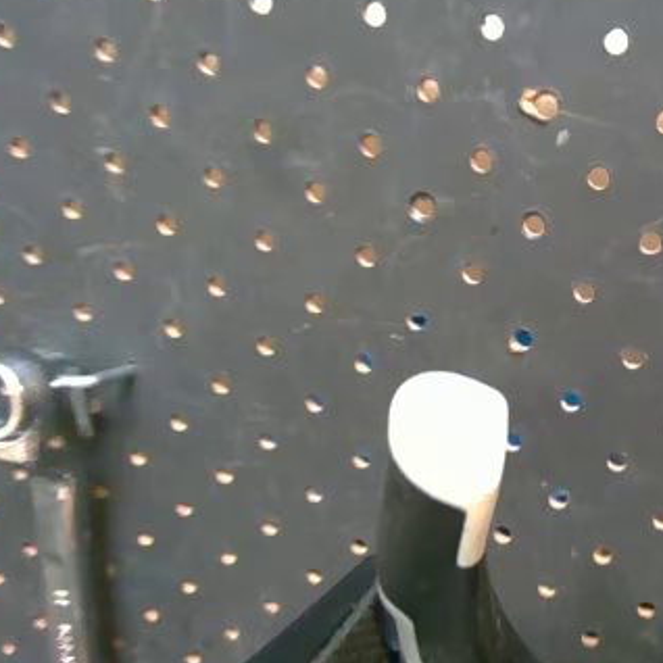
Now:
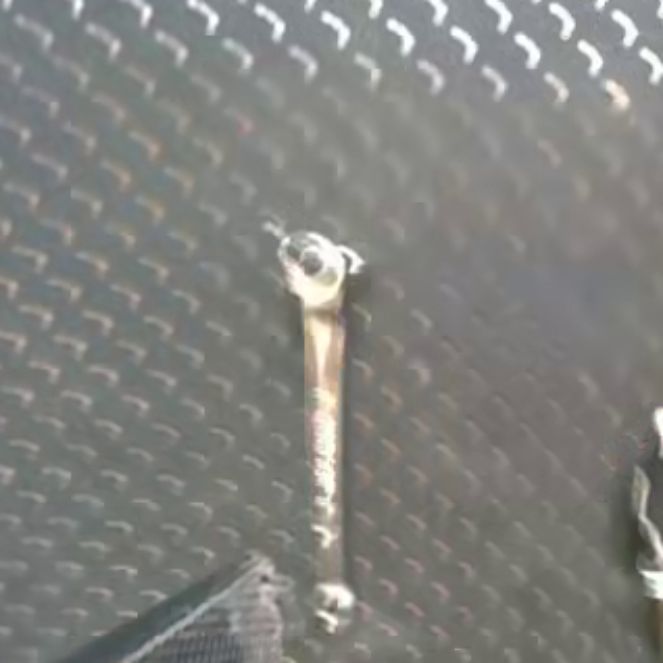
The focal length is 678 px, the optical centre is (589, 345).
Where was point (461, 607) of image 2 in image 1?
out of view
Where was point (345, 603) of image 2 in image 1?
out of view
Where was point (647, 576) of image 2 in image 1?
out of view
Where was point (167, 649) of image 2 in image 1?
on the gripper
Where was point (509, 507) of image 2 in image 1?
out of view
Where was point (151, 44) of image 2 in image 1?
out of view
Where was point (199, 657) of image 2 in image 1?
on the gripper
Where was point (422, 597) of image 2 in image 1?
out of view
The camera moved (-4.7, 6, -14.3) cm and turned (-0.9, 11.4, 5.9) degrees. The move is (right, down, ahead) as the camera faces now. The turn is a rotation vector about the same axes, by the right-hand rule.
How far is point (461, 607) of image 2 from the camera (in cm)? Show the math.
In image 1: out of view, so can't triangulate
Depth ≈ 35.5 cm
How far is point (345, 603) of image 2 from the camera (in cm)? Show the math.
In image 1: out of view, so can't triangulate
Depth ≈ 34.9 cm
